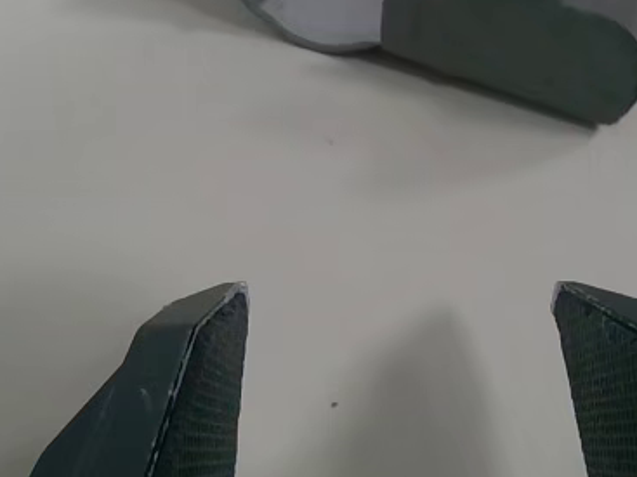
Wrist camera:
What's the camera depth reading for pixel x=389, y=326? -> I'd estimate 5.0 inches.
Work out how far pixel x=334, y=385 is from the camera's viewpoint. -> It's 4.7 inches away.
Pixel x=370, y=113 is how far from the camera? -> About 6.2 inches.
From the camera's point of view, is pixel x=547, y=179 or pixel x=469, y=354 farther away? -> Pixel x=547, y=179 is further.
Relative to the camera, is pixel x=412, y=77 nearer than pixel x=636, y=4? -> No.
